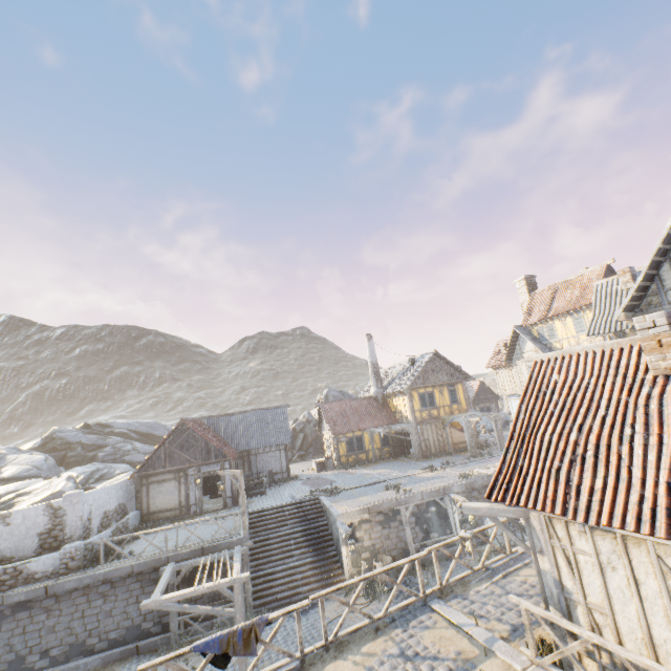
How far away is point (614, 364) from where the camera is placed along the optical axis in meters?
7.43

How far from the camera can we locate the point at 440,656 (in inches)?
281

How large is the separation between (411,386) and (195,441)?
17575 millimetres

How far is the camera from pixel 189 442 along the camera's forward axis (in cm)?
2155

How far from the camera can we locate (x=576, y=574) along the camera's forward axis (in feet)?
19.9

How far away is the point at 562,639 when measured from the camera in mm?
6336

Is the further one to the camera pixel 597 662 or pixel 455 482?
pixel 455 482

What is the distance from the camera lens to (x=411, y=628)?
811 centimetres

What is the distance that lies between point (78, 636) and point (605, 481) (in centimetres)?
1956

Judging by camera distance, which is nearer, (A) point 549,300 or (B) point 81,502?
(B) point 81,502

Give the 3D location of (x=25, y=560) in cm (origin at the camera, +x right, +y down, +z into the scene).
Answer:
(-1322, 960, 1432)

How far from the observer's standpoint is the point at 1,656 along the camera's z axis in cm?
1291

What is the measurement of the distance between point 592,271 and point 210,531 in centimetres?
3159

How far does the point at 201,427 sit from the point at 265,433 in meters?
5.77

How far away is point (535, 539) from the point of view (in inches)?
265

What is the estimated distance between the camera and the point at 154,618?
14.4 metres

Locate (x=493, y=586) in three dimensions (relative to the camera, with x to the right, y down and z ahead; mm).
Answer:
(4372, 6958, 9297)

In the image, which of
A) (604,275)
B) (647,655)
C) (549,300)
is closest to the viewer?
(647,655)

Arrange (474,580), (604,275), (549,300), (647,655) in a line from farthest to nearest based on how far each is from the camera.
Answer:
(549,300) > (604,275) > (474,580) > (647,655)

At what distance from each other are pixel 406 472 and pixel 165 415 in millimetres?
72181

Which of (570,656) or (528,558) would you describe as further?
(528,558)

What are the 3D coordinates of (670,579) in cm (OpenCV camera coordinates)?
(491, 357, 491)

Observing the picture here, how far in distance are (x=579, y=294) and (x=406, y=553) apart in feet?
74.0
